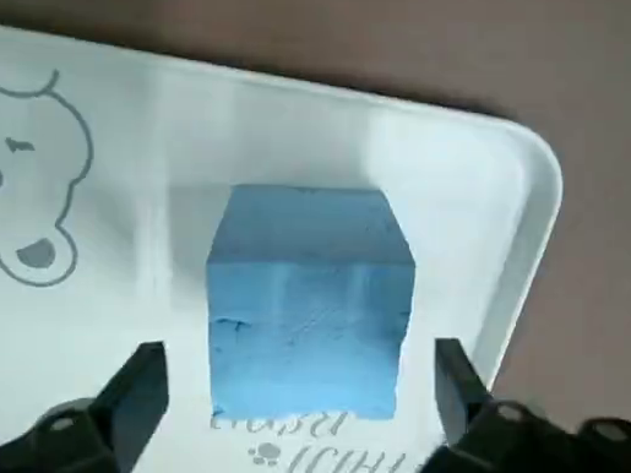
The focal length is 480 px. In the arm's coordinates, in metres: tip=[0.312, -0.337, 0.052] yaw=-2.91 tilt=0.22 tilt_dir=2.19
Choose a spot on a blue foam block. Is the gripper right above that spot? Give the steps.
Blue foam block: pixel (309, 295)
Going straight down, the gripper lands at: (304, 334)
Gap right in the picture ≈ 0.001 m
Gap up in the picture ≈ 0.015 m
Picture right, in the arm's axes = (cos(yaw), sin(yaw)) = (cos(-2.91), sin(-2.91)) = (-0.973, -0.230)
Picture up, in the arm's axes = (-sin(yaw), cos(yaw)) = (0.230, -0.973)
Move = gap right × picture right + gap up × picture up = 0.001 × (-0.973, -0.230) + 0.015 × (0.230, -0.973) = (0.002, -0.015) m
New position = tip + move = (0.312, -0.337) + (0.002, -0.015) = (0.314, -0.352) m
Length of the move = √(0.002² + (-0.015)²) = 0.015 m
Lined up (within 0.02 m)? 0.015 < 0.02, so yes
